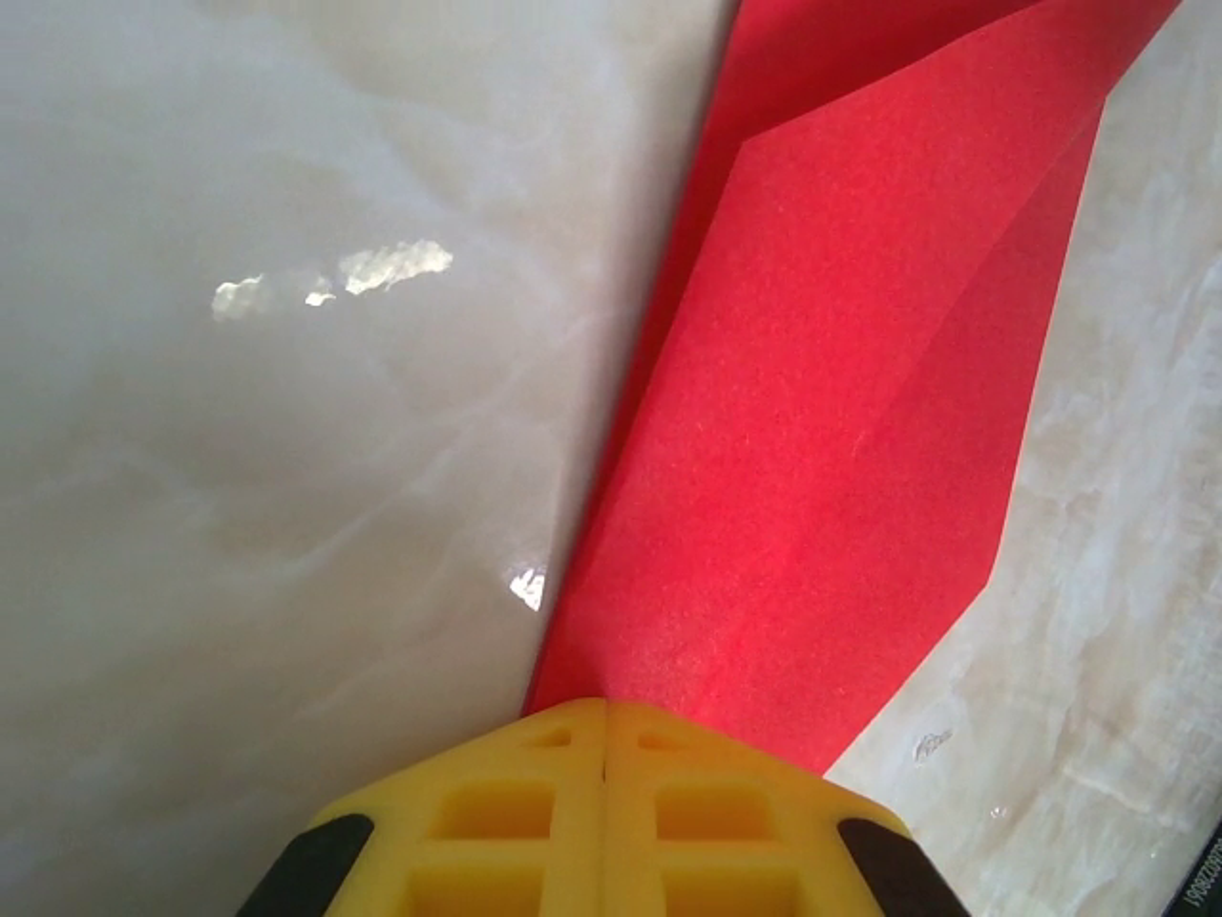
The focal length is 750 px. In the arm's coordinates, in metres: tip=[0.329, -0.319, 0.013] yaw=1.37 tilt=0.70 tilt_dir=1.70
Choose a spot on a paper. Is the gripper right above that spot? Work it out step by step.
Paper: at (841, 384)
Where the gripper would land: (598, 734)
Gap right in the image ~ 0.039 m
Gap up in the image ~ 0.042 m
Image right, in the arm's axes = (cos(yaw), sin(yaw)) = (cos(1.37), sin(1.37)) = (0.199, 0.980)
Image up, in the arm's axes = (-sin(yaw), cos(yaw)) = (-0.980, 0.199)
Move = gap right * image right + gap up * image up = 0.039 * (0.199, 0.980) + 0.042 * (-0.980, 0.199) = (-0.033, 0.047) m
New position = tip + move = (0.329, -0.319) + (-0.033, 0.047) = (0.296, -0.272) m
Distance to move = sqrt((-0.033)**2 + 0.047**2) = 0.057 m
Lined up (within 0.02 m)? 0.057 >= 0.02, so no
